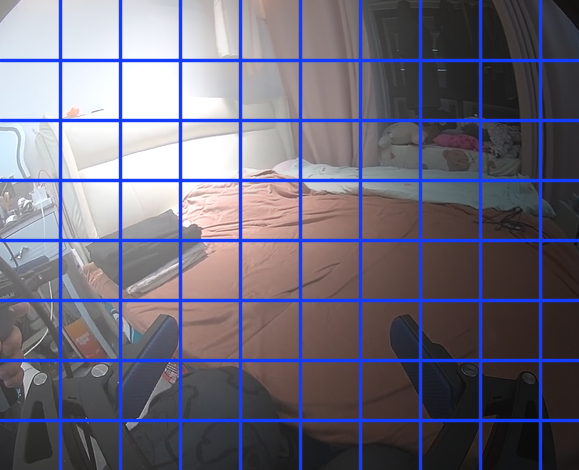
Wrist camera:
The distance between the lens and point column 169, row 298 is 13 inches.
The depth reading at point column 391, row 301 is 11 inches.
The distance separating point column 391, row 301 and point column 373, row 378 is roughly 5 inches.
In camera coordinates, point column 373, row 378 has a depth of 7 inches.
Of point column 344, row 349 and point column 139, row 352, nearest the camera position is point column 139, row 352.
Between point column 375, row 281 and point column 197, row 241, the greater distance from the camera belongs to point column 197, row 241.
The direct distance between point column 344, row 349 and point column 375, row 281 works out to 5 inches.
